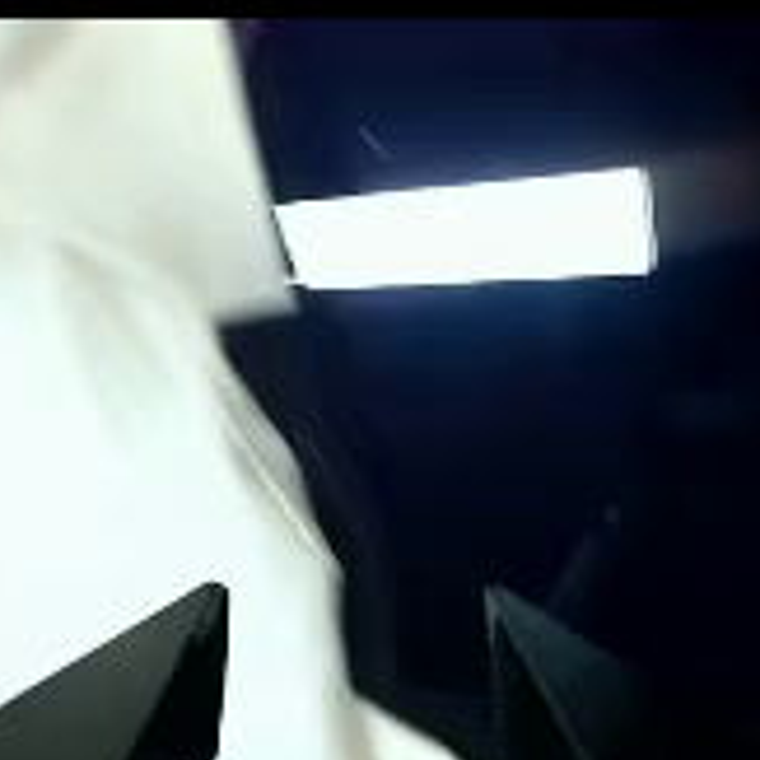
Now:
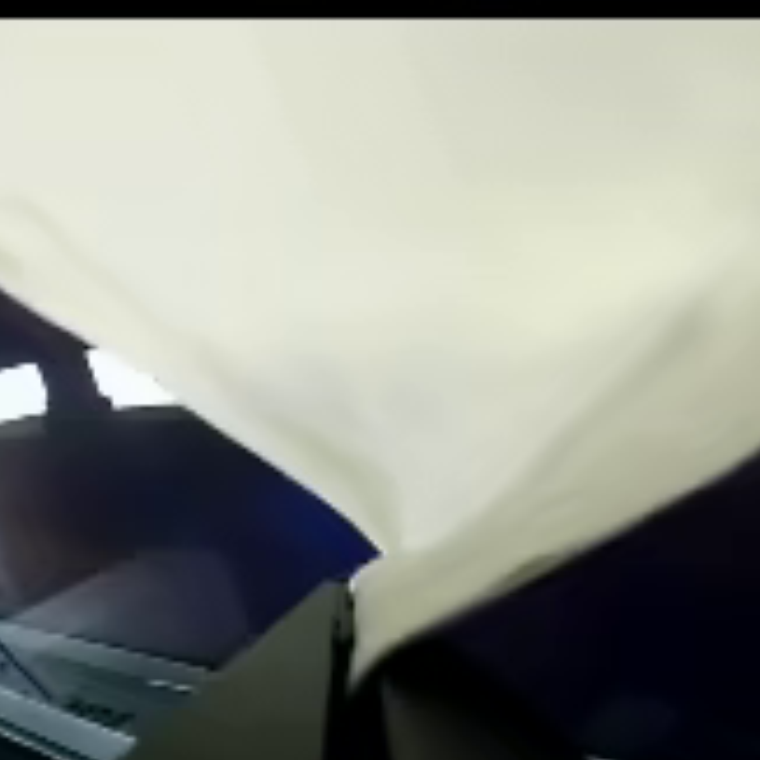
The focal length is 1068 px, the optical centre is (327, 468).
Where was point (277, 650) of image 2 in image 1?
on the gripper
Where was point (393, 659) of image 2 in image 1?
on the gripper
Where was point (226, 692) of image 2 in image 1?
on the gripper
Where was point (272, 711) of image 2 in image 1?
on the gripper
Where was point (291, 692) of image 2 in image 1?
on the gripper
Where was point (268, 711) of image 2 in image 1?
on the gripper
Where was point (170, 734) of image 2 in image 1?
on the gripper
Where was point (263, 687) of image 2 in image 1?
on the gripper
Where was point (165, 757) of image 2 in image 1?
on the gripper
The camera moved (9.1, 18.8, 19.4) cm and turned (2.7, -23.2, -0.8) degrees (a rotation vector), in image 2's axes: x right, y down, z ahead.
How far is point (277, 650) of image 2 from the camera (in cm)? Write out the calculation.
In image 1: it moves with the camera, so can't triangulate
Depth by eye ≈ 13.5 cm
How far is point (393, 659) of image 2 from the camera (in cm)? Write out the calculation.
In image 1: it moves with the camera, so can't triangulate
Depth by eye ≈ 13.2 cm
